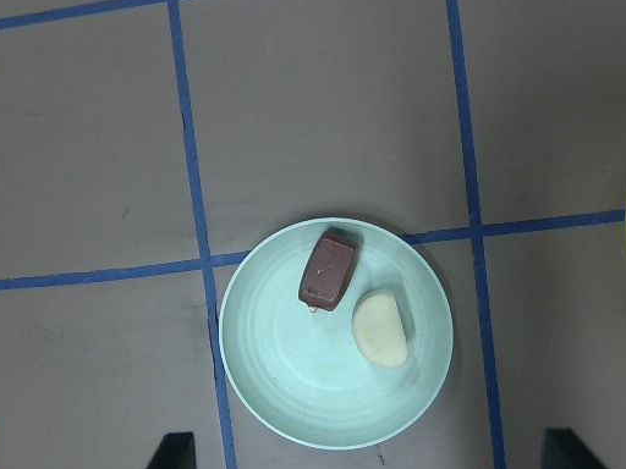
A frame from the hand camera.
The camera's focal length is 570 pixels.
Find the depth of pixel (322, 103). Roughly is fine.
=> Its depth is about 50 centimeters.
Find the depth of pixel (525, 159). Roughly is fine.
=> Its depth is about 48 centimeters.
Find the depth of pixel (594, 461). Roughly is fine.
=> Its depth is about 12 centimeters.
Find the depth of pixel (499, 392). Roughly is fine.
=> Its depth is about 49 centimeters.
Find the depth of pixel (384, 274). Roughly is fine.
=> Its depth is about 49 centimeters.
